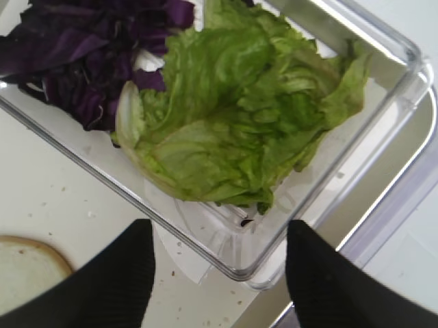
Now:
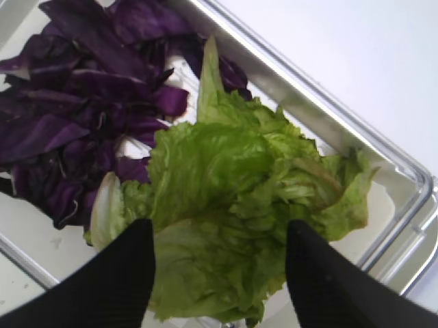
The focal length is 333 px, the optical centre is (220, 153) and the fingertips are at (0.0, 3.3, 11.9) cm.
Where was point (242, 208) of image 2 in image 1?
[248, 100]
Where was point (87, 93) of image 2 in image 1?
[102, 4]
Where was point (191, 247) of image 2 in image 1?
[206, 143]
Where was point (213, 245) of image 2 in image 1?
[225, 143]
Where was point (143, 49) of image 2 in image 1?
out of view
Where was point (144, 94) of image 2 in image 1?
[153, 6]
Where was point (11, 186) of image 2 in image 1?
[44, 93]
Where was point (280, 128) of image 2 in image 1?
[283, 32]
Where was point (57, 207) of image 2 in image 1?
[85, 114]
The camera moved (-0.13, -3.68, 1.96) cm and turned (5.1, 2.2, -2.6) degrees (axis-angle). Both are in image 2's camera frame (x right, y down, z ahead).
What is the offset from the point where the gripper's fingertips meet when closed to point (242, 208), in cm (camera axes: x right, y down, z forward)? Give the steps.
Same point in image 1: (248, 100)
Lens distortion: small
Without the rotation = (248, 100) rotated by (-5.1, -2.2, 2.6) degrees = (237, 131)
Disparity in y = 131 - 208 = -77 px
Pixels from centre = 131 - 153 = -22 px
Depth = (focal length * move down - pixels from centre * move ahead) / disparity = (333 * (-3.68) - (-22) * 1.96) / (-77) = (-1225.44 - (-43.12)) / (-77) = -1182.32 / (-77) = 15.4 cm
Right of the camera = (x - centre x) * depth / focal length = (242 - 220) * 15.4 / 333 = 1.0 cm
Down from the camera = (y - centre y) * depth / focal length = (208 - 153) * 15.4 / 333 = 2.5 cm
Offset = (right, down, depth) - fingertips = (1.0, 2.5, 15.4) - (0.0, 3.3, 11.9) = (1.0, -0.8, 3.5) cm
Would the fingertips close on that exact spot? no
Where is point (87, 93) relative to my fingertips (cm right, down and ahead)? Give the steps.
Same point in image 1: (102, 4)
Lens distortion: small
Without the rotation = (102, 4) rotated by (-5.1, -2.2, 2.6) degrees = (98, 31)
Disparity in y = 31 - 93 = -62 px
Pixels from centre = 31 - 153 = -122 px
Depth = (focal length * move down - pixels from centre * move ahead) / disparity = (333 * (-3.68) - (-122) * 1.96) / (-62) = (-1225.44 - (-239.12)) / (-62) = -986.32 / (-62) = 15.9 cm
Right of the camera = (x - centre x) * depth / focal length = (87 - 220) * 15.9 / 333 = -6.4 cm
Down from the camera = (y - centre y) * depth / focal length = (93 - 153) * 15.9 / 333 = -2.9 cm
Offset = (right, down, depth) - fingertips = (-6.4, -2.9, 15.9) - (0.0, 3.3, 11.9) = (-6.4, -6.2, 4.0) cm
Would the fingertips close on that exact spot? no
